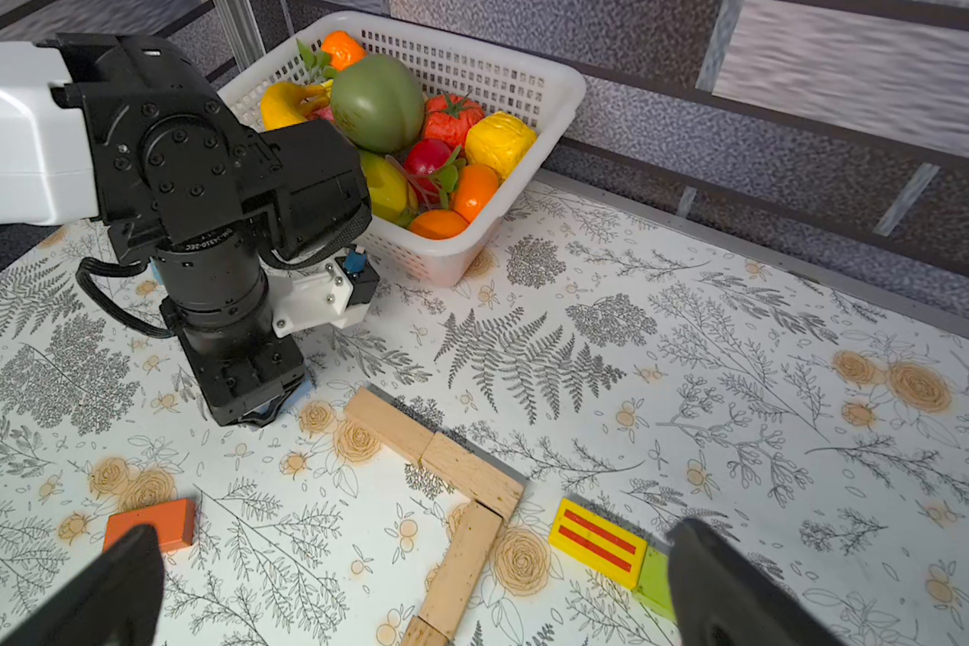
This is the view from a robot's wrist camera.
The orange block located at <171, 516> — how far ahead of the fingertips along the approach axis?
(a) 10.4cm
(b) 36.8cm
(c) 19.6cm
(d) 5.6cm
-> c
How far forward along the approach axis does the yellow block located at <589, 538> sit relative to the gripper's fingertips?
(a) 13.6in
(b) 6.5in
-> b
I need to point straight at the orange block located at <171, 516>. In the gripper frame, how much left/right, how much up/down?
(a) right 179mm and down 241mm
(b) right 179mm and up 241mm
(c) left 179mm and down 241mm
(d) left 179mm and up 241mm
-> c
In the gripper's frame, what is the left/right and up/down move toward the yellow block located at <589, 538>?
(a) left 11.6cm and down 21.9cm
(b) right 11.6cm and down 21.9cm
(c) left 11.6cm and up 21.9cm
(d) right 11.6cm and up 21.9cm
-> b
